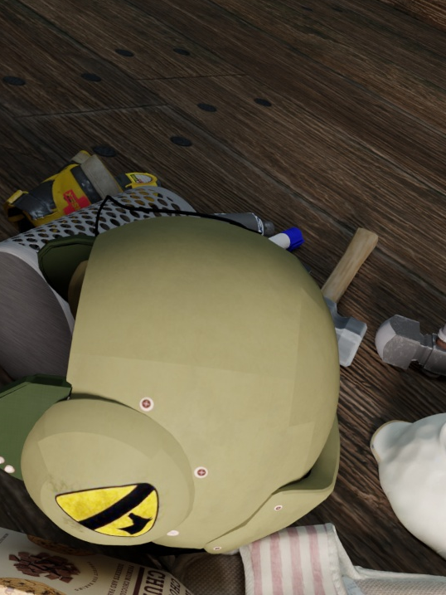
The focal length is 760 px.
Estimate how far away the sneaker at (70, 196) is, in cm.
89.9
